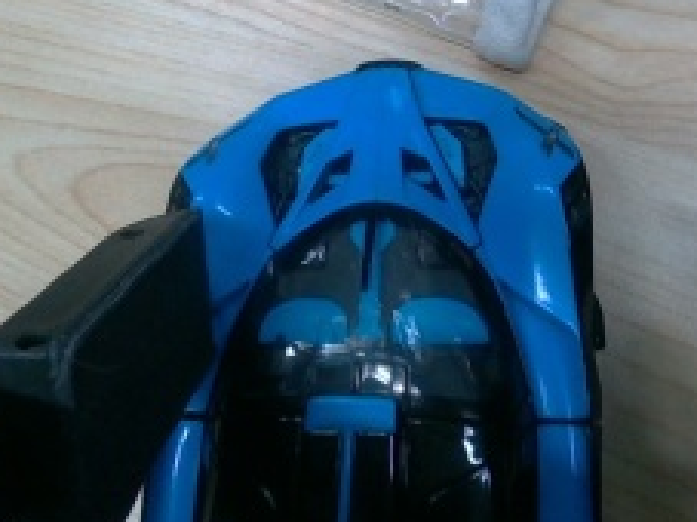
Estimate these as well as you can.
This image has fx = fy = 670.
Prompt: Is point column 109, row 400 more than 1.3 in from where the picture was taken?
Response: yes

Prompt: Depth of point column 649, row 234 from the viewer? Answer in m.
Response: 0.117

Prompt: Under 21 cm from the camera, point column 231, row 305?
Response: yes

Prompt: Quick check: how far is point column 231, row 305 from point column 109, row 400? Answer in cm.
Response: 2.4

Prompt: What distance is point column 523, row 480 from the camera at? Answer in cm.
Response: 7.7

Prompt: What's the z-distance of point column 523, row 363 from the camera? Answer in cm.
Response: 8.0

